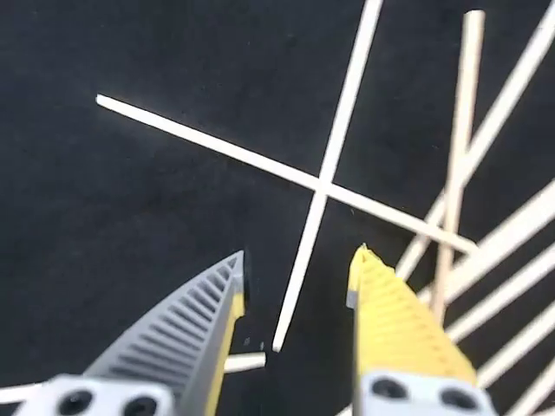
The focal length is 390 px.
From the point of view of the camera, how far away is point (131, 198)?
0.618 feet

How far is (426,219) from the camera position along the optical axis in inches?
7.96

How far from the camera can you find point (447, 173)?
20.2 centimetres

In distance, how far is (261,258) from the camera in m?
0.20

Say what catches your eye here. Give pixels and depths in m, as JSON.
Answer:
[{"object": "crossing stick", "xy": [207, 143], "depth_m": 0.190}]

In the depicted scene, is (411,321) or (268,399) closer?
(411,321)

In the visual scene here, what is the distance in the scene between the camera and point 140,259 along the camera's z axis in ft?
0.62

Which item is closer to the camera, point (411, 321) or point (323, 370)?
point (411, 321)

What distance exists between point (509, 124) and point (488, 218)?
4.9 centimetres

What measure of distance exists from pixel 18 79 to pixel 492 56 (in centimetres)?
22.9

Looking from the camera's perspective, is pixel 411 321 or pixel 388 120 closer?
pixel 411 321

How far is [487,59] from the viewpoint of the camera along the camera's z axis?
0.20m

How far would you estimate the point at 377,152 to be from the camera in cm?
19.8

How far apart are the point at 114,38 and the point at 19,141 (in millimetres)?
65

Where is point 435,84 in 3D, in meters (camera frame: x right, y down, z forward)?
(0.084, -0.059, 0.198)

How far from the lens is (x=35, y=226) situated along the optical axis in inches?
7.30

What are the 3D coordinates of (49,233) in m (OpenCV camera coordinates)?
(-0.103, 0.014, 0.186)

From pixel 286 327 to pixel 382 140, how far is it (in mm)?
105
